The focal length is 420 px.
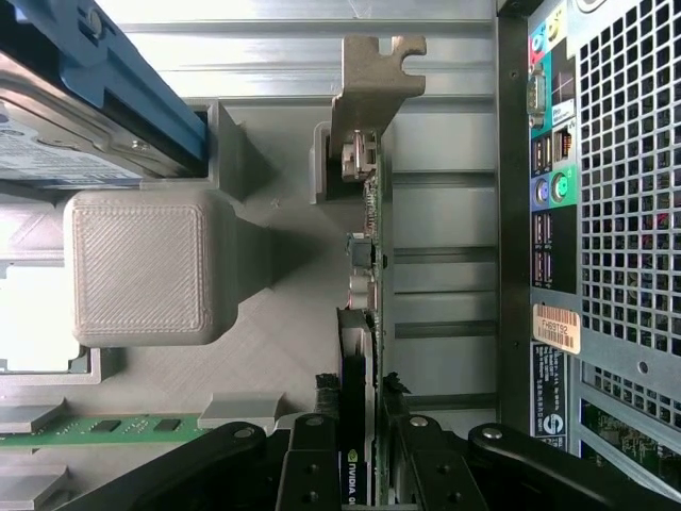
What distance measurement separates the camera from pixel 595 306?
6.35 inches

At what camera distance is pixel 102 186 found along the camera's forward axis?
7.70 inches

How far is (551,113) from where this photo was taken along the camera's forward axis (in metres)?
0.186

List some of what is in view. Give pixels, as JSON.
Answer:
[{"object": "gpu", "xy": [371, 228]}]

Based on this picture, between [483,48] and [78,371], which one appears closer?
[78,371]

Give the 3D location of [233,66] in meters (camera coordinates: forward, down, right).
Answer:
(0.218, -0.102, -0.056)

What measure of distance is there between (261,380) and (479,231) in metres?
0.139

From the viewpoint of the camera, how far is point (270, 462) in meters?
0.096

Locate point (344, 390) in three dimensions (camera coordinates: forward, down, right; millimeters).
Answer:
(137, 42, 2)

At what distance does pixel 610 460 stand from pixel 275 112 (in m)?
0.226

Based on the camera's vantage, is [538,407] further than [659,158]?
Yes

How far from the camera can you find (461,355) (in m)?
0.224

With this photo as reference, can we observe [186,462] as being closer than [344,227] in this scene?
Yes

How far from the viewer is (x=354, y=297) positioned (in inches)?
5.97

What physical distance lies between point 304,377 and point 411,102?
155mm

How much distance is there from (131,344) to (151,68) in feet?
0.279

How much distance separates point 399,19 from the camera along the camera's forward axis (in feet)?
0.723

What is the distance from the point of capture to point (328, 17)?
0.219 m
